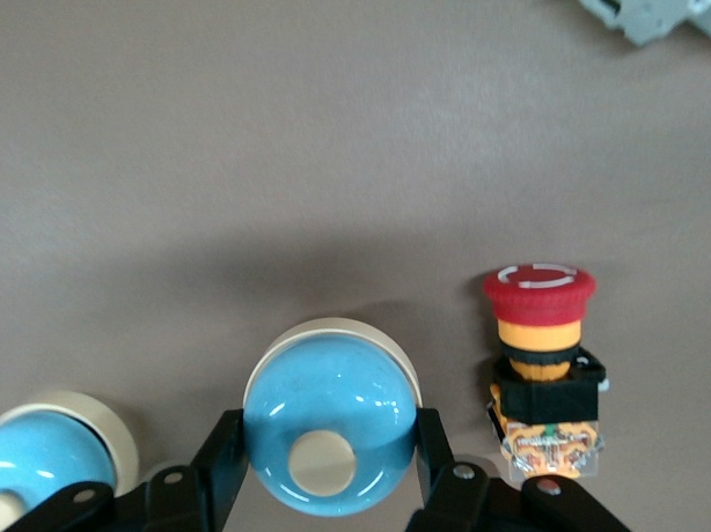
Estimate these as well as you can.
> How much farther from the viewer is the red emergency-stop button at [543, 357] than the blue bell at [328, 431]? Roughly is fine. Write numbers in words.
Three centimetres
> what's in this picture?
Black gripper fingers at the bottom edge over a grey surface, with two shiny blue domes with cream rims and centres, a red-topped push button on a black and clear base, and part of a pale grey-green object in the top right corner.
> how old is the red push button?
Can't tell from a photo.
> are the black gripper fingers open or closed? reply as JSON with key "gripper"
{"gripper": "open"}
